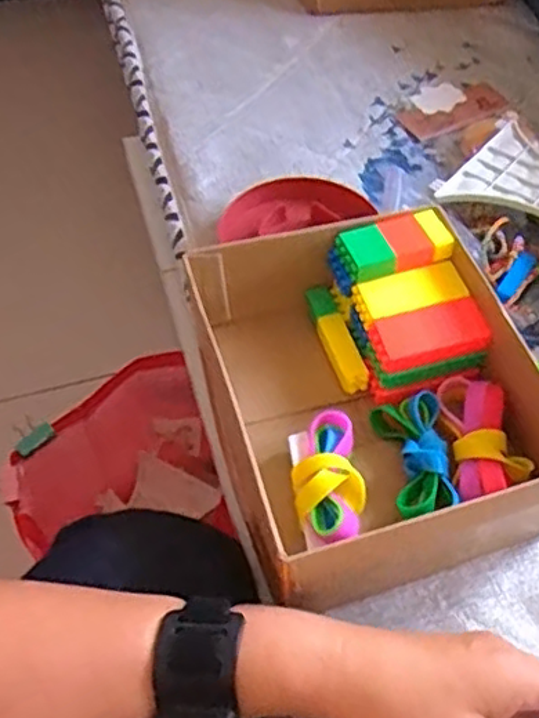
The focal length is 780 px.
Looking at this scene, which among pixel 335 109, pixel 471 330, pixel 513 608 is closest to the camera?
pixel 513 608

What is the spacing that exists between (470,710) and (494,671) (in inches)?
0.78

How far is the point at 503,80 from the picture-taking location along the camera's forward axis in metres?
0.735

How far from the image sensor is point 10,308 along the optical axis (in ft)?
3.768

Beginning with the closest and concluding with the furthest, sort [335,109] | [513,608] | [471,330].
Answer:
[513,608] → [471,330] → [335,109]

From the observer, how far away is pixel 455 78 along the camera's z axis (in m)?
0.740

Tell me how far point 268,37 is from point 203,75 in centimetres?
8.9

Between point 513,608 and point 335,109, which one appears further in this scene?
point 335,109

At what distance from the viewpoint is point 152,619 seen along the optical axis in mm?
347

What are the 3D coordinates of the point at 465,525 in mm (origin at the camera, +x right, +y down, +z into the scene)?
(99, 84, 377)

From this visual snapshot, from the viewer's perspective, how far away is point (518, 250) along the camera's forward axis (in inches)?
22.17

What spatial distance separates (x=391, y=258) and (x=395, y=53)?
1.226 ft

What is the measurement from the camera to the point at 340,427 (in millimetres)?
444

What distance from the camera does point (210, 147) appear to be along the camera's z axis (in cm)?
67.5

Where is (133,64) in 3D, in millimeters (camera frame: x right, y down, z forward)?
(-119, -268, 749)

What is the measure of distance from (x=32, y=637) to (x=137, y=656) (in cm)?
4.4

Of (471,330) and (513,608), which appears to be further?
(471,330)

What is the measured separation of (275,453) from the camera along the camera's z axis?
0.465 m

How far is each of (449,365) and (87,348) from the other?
2.360 feet

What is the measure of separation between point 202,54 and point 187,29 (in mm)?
47

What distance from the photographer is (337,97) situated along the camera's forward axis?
71.5cm

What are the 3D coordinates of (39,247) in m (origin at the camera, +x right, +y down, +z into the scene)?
(-0.319, -0.155, 1.172)
